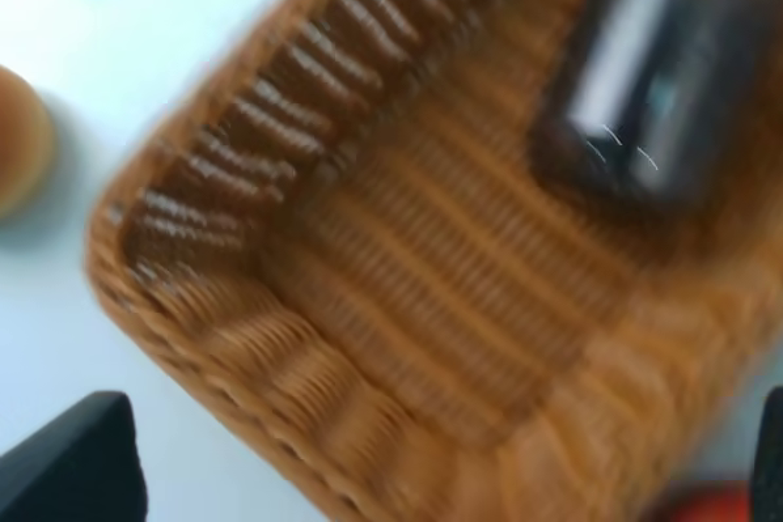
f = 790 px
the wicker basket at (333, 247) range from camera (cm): 30.4
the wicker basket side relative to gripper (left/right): left
